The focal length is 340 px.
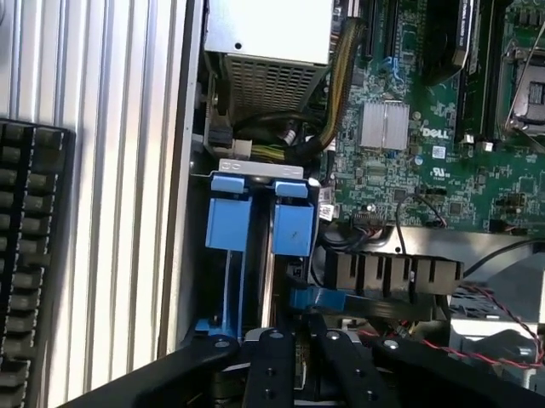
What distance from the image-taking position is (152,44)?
32.8 centimetres

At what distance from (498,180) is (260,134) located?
243mm

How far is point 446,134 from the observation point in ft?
1.072

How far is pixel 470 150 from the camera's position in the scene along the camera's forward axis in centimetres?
32.9

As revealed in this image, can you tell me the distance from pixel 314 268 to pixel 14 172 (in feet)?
0.914

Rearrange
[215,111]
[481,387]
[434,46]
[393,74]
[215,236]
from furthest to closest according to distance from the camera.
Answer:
1. [393,74]
2. [434,46]
3. [215,111]
4. [215,236]
5. [481,387]

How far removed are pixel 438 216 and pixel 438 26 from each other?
0.165 meters

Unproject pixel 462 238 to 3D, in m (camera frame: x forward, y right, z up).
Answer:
(0.341, 0.195, -0.031)

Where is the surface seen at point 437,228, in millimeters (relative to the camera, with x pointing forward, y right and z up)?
(325, 161, -20)

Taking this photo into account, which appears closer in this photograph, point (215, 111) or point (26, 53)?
point (215, 111)

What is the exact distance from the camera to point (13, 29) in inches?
12.43

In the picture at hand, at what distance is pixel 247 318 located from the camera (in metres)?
0.219

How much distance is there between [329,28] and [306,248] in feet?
0.374

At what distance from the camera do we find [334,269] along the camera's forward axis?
25.0 centimetres

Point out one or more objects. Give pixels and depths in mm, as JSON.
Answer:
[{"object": "small silver heatsink", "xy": [384, 123], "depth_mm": 312}, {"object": "green motherboard", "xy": [409, 161], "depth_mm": 324}]

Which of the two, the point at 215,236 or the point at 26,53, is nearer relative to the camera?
the point at 215,236

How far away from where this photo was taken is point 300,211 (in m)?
0.178

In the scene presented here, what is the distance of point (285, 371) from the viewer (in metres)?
0.084
